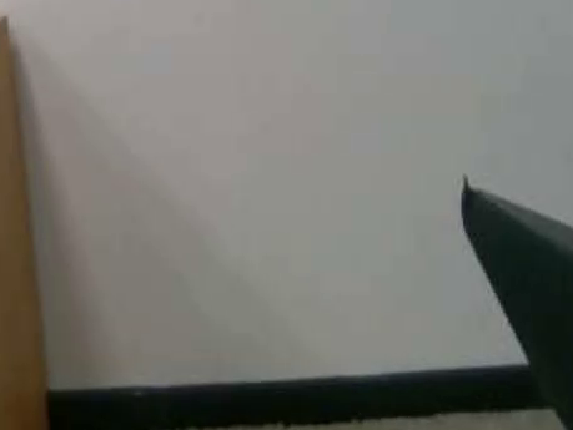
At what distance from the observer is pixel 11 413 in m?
0.62

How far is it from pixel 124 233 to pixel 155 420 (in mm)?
210

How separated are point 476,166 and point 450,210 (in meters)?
0.05

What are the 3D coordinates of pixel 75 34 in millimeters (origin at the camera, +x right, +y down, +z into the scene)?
(-244, -158, 666)

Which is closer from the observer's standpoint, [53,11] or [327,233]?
[53,11]

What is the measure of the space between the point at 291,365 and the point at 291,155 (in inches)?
8.78

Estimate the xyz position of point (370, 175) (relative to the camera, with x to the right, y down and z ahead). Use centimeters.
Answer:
(9.9, -3.8, 78.0)

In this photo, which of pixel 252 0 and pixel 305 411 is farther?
pixel 305 411

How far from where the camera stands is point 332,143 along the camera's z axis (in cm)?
76.0

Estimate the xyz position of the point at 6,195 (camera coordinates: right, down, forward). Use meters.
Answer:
(-0.304, -0.015, 0.620)

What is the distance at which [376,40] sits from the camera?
28.90 inches

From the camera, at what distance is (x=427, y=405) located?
883mm

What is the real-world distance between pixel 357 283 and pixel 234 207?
0.594 ft

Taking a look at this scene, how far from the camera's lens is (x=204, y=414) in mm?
831

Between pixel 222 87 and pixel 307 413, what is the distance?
0.36 meters

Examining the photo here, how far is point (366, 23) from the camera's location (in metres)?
0.73

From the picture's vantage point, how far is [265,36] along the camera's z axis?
2.325 feet

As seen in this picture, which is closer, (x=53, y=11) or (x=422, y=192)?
(x=53, y=11)

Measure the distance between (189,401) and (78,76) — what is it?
36.2cm

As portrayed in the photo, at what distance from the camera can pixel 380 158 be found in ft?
2.55

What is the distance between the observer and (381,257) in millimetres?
814
